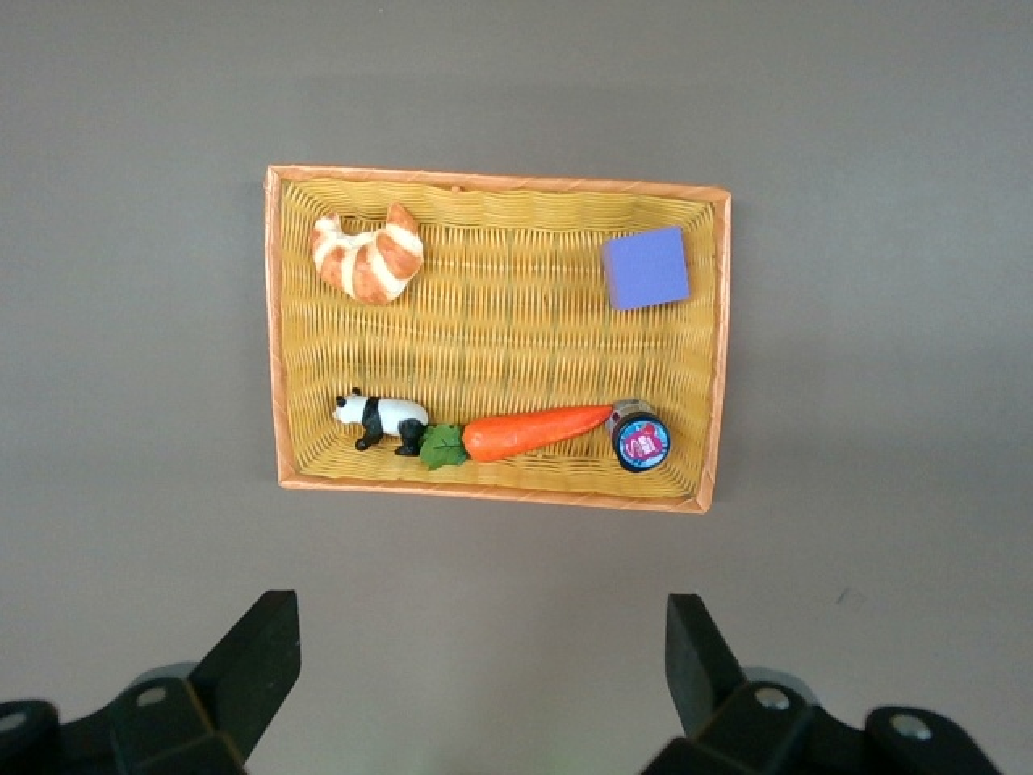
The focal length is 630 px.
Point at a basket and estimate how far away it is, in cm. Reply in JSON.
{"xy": [504, 326], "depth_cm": 59.7}
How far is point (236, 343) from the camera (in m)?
0.608
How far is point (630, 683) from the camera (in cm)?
65.4
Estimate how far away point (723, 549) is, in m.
0.630
